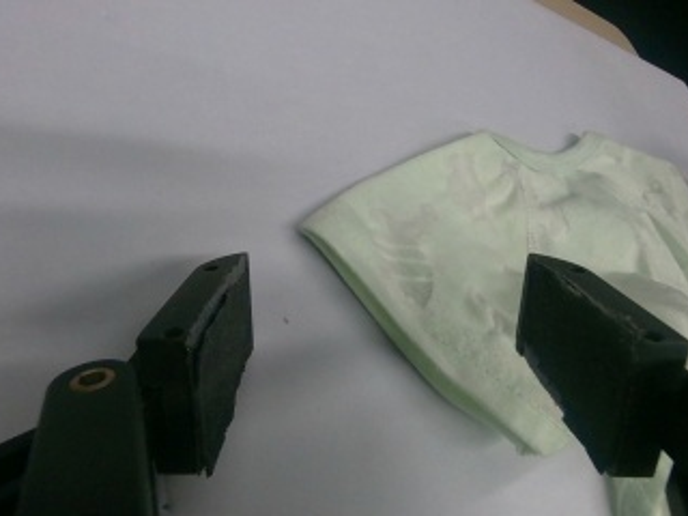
Is point [76, 97] in front of point [418, 308], as seen from the camera?
Answer: Yes.
How much further from the lens than point [46, 188] is the sleeve at [450, 259]? (in cm)
Answer: 5 cm.
How far away from the viewer does point [323, 130] sit? (in cm)
Answer: 16 cm.
For the log: distance between point [418, 308] and point [76, 97]? (in cm)
Answer: 11 cm.
Estimate the distance that separates the sleeve at [450, 259] and point [323, 130]. (in cm)
Answer: 6 cm.
what is distance of point [44, 209] to the camera
(in cm)
Answer: 10 cm.
